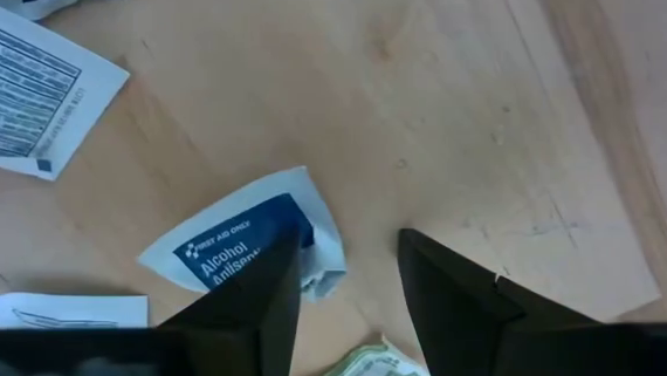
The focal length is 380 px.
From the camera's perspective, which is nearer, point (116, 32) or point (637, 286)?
point (116, 32)

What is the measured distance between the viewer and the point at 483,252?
0.11m

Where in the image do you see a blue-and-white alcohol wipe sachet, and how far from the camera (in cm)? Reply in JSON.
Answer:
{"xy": [248, 244], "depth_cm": 10.5}

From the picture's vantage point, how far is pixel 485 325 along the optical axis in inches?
2.52

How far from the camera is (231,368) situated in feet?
0.15

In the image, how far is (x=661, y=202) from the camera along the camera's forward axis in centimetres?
10.2

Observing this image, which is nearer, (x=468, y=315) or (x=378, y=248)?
(x=468, y=315)

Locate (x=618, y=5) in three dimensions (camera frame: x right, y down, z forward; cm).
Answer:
(6.2, -4.0, 8.4)

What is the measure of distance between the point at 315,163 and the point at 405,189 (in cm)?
2.4

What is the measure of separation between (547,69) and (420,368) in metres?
0.10

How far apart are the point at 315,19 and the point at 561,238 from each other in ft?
0.29

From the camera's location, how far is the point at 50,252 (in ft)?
0.35

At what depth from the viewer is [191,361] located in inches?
1.38

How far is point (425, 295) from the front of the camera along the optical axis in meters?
0.09

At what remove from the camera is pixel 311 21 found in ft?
0.28

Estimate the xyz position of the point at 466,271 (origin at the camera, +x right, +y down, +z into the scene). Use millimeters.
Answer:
(27, 17, 78)

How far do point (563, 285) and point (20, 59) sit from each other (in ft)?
0.49
